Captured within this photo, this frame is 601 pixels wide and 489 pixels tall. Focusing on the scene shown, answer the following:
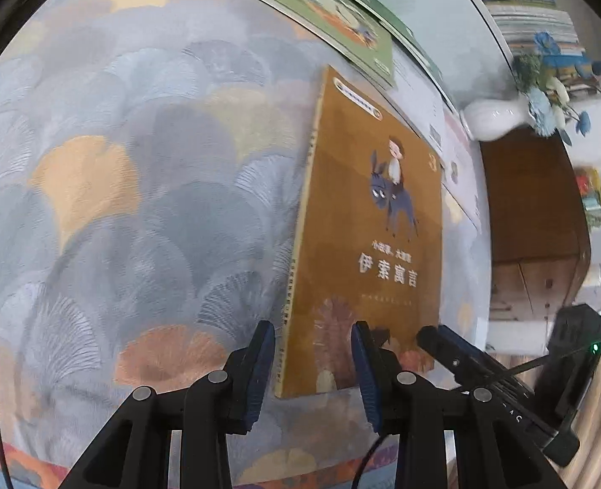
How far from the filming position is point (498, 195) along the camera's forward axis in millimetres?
459

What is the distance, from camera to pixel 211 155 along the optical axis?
0.12 metres

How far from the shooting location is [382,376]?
2.94 inches

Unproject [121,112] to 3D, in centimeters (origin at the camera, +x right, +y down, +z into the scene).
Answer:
(-8.4, -6.4, 8.9)

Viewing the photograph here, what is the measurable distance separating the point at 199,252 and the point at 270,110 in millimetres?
93

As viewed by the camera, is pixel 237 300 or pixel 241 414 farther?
pixel 237 300

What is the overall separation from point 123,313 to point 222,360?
49mm

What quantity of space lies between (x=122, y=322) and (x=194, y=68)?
133 millimetres

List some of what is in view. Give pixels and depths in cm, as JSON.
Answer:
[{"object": "brown book", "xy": [368, 242], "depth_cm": 16.6}, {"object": "fan-patterned rug", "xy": [124, 199], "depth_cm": 9.0}, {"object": "white vase", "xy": [491, 119], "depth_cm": 39.0}]

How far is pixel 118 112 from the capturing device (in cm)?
8.8

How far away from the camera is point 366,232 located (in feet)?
0.55

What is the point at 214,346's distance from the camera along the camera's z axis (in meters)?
0.10

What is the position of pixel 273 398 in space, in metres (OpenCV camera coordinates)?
(-0.015, 0.079, 0.118)

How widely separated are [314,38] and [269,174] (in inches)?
5.95

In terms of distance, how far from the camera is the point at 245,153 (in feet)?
0.42

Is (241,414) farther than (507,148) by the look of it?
No

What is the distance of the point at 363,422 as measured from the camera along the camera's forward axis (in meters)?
0.15

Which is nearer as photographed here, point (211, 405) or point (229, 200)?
point (211, 405)
